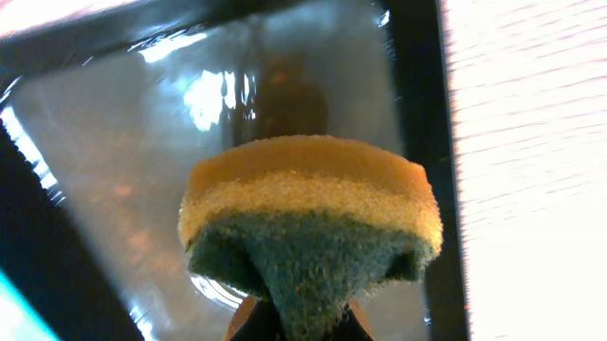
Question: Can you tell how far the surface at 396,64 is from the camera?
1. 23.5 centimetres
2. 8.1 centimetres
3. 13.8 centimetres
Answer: 3.

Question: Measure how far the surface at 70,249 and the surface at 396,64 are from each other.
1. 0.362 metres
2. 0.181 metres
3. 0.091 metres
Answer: 2.

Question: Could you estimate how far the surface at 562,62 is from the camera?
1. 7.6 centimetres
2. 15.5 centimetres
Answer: 2.

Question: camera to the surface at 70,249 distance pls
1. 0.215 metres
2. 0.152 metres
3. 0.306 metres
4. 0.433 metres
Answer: 2.

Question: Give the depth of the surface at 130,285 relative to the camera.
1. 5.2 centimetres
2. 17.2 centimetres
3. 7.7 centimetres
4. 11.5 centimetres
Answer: 2.

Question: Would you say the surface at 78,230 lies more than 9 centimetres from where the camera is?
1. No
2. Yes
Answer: 2.

